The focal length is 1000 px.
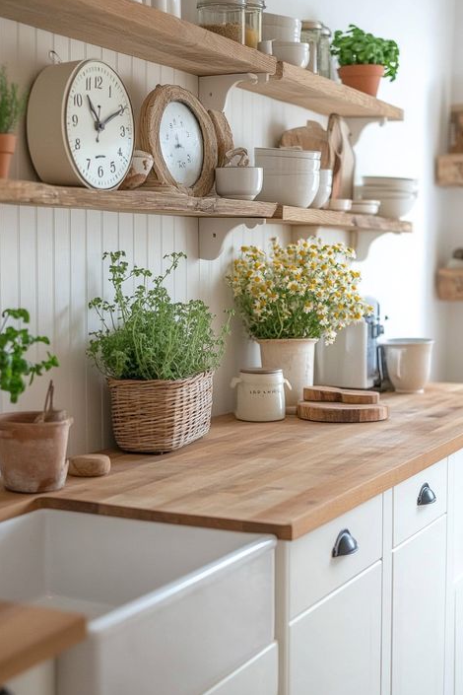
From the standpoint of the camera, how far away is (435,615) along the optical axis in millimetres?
2434

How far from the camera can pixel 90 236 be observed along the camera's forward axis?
224 centimetres

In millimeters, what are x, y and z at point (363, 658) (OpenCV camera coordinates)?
(264, 622, 2008)

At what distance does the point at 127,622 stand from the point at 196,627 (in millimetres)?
193

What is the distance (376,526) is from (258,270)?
1004 millimetres

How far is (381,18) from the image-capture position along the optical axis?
12.1ft

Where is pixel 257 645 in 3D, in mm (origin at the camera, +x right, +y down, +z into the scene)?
(42, 483, 1628)

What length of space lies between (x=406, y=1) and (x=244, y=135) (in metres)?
1.44

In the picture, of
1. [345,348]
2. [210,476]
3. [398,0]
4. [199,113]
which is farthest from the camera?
[398,0]

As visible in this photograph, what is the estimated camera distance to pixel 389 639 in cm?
214

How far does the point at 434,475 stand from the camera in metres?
2.38

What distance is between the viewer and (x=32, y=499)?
1.81 m

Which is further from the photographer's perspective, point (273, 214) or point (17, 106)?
point (273, 214)

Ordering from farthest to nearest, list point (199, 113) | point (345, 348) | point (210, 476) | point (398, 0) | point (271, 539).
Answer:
point (398, 0), point (345, 348), point (199, 113), point (210, 476), point (271, 539)

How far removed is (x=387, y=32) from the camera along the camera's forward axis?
3758 mm

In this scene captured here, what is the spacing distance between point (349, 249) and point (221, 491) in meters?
1.31

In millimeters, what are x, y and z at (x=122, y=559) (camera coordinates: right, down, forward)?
(-188, 366, 1732)

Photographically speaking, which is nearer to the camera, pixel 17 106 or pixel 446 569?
pixel 17 106

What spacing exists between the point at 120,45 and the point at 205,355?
72 cm

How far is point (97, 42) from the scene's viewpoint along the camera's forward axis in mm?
2182

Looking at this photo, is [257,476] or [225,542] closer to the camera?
[225,542]

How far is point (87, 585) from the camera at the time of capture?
1.77m

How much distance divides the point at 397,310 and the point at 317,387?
1.16 metres
